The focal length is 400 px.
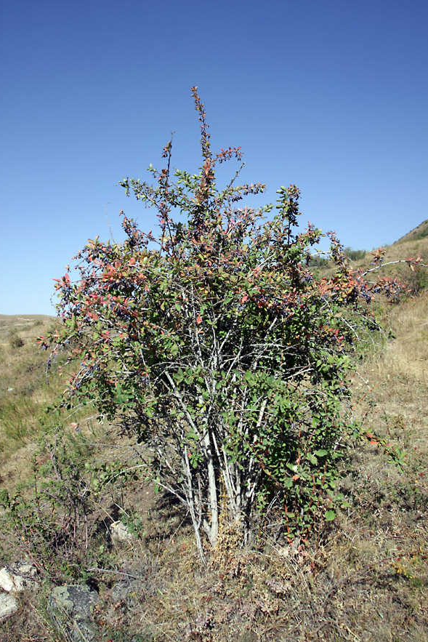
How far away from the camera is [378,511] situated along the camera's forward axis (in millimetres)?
3282

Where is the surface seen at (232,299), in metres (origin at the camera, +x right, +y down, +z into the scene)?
(0.12, -0.14, 2.71)

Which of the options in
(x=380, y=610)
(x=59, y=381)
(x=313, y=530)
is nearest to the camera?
(x=380, y=610)

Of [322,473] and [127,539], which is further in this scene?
[127,539]

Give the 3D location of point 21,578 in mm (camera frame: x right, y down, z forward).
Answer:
(-1560, 2083, 3204)

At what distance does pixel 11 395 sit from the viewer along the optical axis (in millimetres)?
11249

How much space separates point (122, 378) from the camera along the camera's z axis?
2.76m

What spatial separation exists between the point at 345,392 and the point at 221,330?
102 cm

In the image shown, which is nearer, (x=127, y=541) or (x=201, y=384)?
(x=201, y=384)

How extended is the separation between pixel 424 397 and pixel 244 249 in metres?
4.44

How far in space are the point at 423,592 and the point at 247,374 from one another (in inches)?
69.3

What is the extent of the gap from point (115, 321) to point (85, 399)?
1.97ft

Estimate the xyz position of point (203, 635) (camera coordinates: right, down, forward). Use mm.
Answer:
(-66, 1917, 2407)

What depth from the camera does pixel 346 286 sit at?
285 cm

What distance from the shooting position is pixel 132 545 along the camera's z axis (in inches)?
132

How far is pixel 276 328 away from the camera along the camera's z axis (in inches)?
122

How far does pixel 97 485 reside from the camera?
9.30 feet

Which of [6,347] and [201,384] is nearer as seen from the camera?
[201,384]

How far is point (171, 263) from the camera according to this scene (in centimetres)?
282

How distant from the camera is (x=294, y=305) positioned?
2.71m

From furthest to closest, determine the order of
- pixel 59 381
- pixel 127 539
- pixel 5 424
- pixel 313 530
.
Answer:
1. pixel 59 381
2. pixel 5 424
3. pixel 127 539
4. pixel 313 530

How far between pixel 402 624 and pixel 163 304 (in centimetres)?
241

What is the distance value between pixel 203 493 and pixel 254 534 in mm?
595
